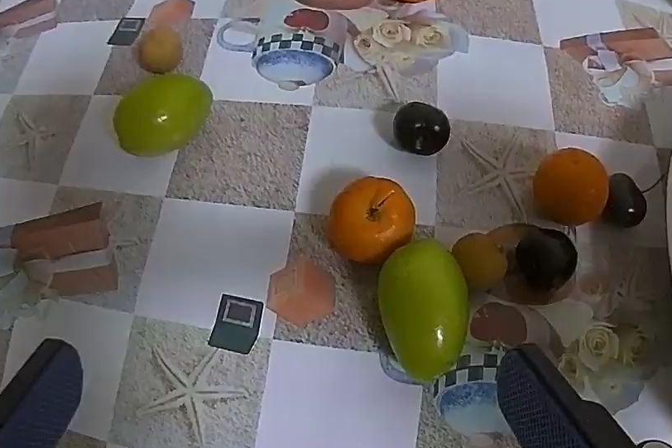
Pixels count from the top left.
If the lime-green fruit near (163, 111) gets towed away from the middle of the image, which side goes first, left or right?
left
Would the lime-green fruit near (163, 111) be on the left or right hand side of a person facing the camera head-on?
right
